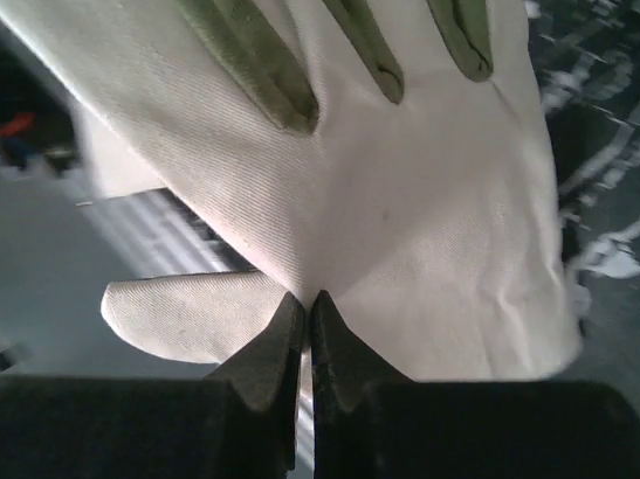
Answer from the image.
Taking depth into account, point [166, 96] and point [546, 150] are seventeen centimetres apart.
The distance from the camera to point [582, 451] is three centimetres.
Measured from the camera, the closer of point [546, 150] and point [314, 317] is point [314, 317].
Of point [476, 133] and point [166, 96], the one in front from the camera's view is point [166, 96].
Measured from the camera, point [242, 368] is eight centimetres away.
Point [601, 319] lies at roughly twenty-three centimetres from the camera.
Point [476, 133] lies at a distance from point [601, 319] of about twelve centimetres.
